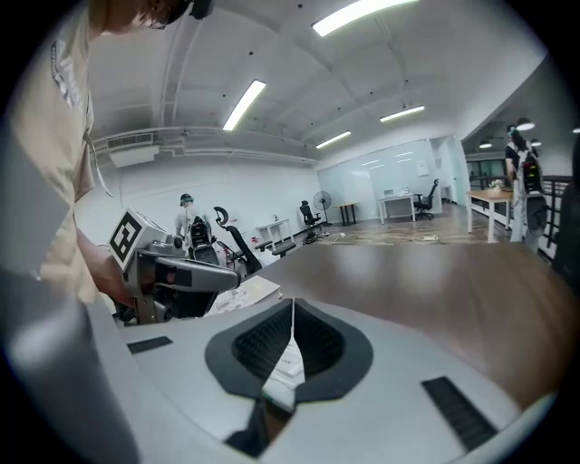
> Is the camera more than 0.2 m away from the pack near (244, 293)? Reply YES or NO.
YES
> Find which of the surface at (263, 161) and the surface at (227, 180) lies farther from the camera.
surface at (263, 161)
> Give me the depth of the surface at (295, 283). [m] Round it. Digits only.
0.5
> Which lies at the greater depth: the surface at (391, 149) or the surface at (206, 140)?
surface at (391, 149)
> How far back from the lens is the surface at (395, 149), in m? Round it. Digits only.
3.3
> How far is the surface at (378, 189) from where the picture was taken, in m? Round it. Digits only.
4.0
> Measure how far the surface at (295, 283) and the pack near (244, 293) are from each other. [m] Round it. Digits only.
0.2
